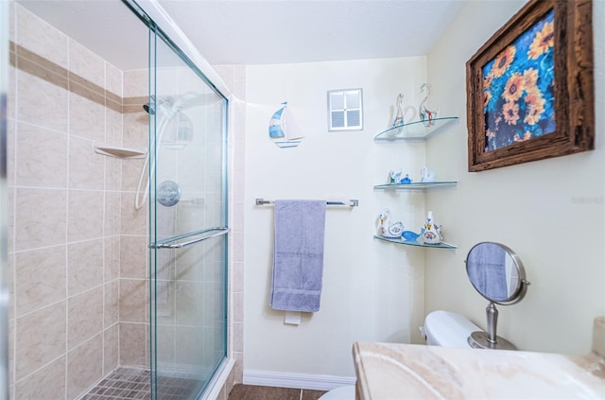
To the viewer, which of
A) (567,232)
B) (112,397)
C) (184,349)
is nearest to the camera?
(567,232)

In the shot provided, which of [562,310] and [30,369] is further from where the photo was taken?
[30,369]

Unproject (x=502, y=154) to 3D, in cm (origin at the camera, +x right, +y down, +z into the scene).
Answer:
(67, -15, 75)

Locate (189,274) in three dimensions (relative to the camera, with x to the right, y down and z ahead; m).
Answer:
(-0.55, 0.36, 1.08)

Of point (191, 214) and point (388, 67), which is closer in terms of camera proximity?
point (191, 214)

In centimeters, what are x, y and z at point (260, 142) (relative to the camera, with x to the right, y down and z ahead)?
(-27, -37, 142)

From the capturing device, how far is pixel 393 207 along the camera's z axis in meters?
1.33

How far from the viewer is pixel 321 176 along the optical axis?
4.52ft

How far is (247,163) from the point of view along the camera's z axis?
4.67 feet

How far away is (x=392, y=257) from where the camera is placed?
134 centimetres

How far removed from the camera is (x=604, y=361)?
1.59 feet

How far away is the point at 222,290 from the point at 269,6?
1523 mm

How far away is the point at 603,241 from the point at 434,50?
1189 mm

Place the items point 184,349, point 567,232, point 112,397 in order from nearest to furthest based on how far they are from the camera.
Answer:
point 567,232 < point 184,349 < point 112,397

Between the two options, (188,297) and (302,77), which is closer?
(188,297)

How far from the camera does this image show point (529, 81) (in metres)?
0.66

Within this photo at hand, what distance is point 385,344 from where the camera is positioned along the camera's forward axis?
21.5 inches

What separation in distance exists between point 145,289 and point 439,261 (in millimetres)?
1827

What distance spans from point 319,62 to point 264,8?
1.55 ft

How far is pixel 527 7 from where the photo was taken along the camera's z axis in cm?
64

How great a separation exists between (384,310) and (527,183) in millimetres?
994

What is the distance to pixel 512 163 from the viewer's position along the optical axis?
710 millimetres

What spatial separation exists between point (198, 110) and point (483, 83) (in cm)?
125
